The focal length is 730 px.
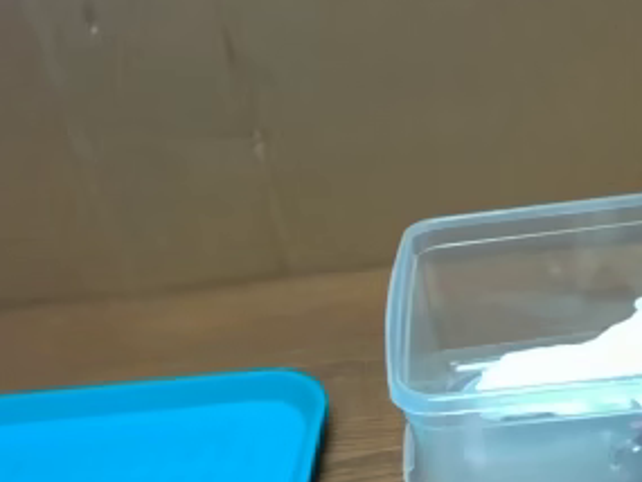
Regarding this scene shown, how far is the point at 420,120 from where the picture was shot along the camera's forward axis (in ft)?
1.935

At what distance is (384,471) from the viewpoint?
39.1cm

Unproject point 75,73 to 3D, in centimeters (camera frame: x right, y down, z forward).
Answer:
(-18.7, -13.0, 62.3)

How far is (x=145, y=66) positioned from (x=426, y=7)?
225 mm

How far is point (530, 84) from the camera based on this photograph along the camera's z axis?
1.846 feet

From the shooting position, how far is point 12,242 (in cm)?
69.7

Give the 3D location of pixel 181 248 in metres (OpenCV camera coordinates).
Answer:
(-0.118, 0.008, 0.672)

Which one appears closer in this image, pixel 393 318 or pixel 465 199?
pixel 393 318

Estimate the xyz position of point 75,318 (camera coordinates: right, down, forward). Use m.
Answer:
(-0.205, 0.068, 0.671)

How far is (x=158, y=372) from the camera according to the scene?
21.59 inches

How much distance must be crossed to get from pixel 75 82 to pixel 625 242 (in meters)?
0.444

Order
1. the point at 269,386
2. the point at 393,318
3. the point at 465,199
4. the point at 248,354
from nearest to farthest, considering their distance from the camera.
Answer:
1. the point at 393,318
2. the point at 269,386
3. the point at 248,354
4. the point at 465,199

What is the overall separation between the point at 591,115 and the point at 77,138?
41.8cm

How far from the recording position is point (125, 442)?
0.469 metres

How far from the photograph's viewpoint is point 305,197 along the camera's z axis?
24.93 inches

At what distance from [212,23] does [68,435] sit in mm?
314

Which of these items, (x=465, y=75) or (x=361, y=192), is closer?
(x=465, y=75)

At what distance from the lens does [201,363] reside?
1.802ft

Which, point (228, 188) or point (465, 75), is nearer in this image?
point (465, 75)

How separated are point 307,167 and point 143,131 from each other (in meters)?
0.135

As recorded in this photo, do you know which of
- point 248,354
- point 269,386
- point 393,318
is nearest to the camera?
point 393,318

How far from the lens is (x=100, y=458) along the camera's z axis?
45.7 cm

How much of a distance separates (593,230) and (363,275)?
0.858 ft
